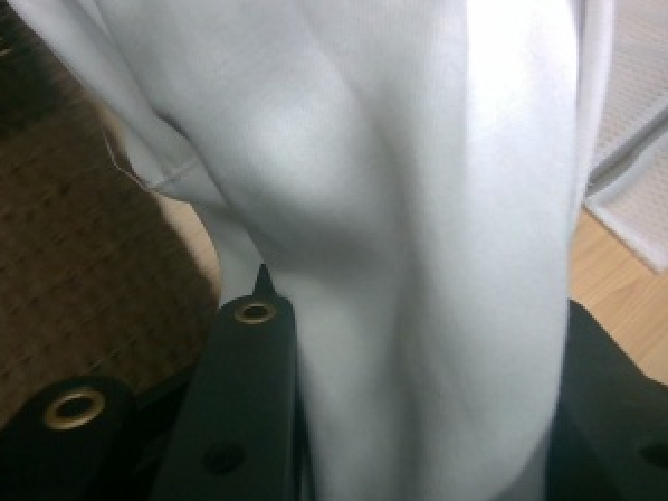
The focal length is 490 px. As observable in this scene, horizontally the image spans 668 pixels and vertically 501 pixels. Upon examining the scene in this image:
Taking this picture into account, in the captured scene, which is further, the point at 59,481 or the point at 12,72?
the point at 12,72

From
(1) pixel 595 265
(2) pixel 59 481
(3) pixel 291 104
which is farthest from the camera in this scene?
(1) pixel 595 265

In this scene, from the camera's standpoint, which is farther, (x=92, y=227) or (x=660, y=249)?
(x=660, y=249)

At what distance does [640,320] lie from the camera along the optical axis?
1.090 feet

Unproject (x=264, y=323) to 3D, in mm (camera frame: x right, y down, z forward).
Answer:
(-11, 12, 77)

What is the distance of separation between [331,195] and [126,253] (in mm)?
237

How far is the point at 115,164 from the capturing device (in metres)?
0.299

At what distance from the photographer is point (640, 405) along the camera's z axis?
0.059 meters

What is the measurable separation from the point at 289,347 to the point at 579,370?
0.134ft

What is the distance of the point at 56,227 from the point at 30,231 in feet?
0.047

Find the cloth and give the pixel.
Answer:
(405, 206)

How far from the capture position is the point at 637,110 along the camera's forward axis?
1.239 ft

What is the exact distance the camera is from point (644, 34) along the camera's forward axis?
1.339 feet

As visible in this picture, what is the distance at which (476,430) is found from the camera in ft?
0.211

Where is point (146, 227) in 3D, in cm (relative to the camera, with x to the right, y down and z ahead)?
(-11.2, -1.4, 29.3)

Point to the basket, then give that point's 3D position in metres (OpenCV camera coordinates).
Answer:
(3, 240), at (-0.187, -0.006, 0.276)

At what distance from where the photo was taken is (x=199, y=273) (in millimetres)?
291

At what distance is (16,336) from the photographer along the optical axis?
26.1 cm

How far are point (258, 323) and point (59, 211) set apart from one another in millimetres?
258
